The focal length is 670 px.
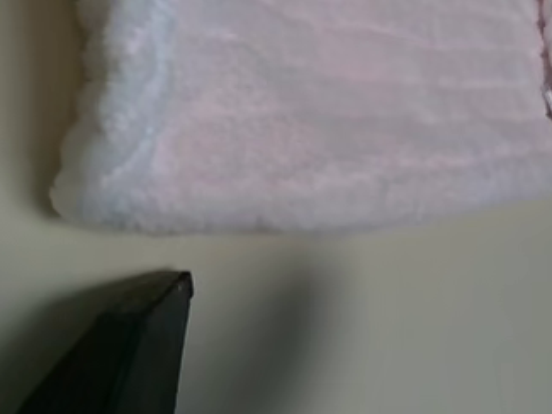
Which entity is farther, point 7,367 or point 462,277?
point 462,277

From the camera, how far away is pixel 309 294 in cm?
15.6

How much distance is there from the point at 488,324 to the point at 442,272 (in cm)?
2.9

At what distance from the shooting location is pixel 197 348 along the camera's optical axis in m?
0.131

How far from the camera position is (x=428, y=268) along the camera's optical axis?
19.4cm

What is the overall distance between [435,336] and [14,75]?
0.131 metres

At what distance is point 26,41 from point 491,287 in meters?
0.162

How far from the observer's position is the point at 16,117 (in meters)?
0.115

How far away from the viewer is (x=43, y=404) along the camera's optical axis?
0.078 metres

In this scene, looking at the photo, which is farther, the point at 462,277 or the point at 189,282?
the point at 462,277

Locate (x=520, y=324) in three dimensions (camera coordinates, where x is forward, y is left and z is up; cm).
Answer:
(22.8, -8.6, -4.1)

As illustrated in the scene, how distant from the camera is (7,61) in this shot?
116 millimetres

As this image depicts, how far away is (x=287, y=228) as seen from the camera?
5.56 inches

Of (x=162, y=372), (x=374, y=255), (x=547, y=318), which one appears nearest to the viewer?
(x=162, y=372)

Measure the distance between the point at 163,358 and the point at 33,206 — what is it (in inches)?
1.40

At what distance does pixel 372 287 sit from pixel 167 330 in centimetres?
8.2

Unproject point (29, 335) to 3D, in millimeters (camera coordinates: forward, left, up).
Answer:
(108, 39, -21)

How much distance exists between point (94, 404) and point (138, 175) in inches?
1.77

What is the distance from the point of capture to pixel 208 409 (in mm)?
129

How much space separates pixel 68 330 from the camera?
0.113m

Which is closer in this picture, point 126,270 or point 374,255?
point 126,270

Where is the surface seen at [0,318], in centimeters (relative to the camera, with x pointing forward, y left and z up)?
(10.6, 4.3, -1.7)

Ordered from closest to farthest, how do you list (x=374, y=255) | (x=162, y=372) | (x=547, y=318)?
1. (x=162, y=372)
2. (x=374, y=255)
3. (x=547, y=318)
